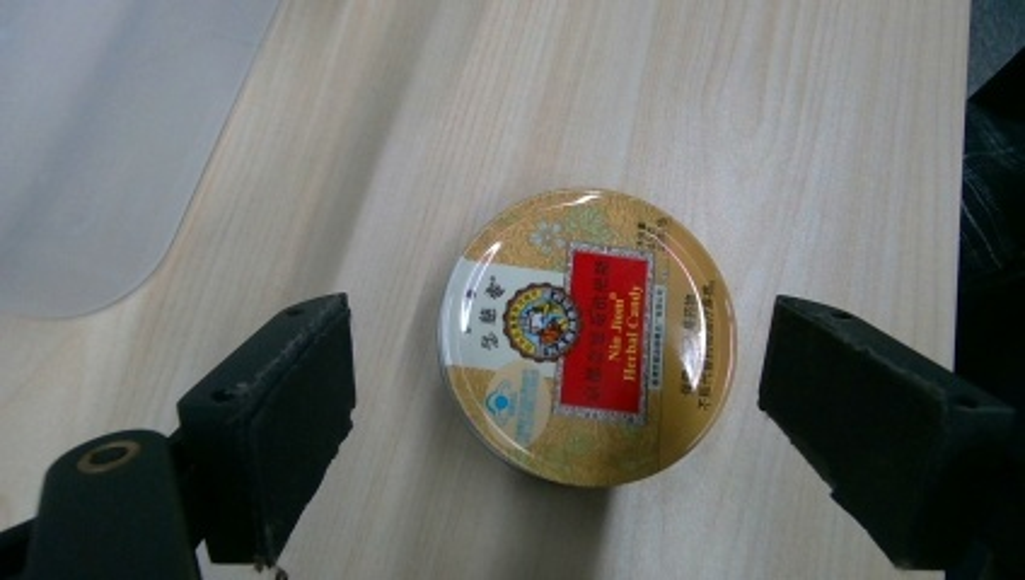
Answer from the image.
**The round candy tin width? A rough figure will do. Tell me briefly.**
Roughly 7 centimetres.

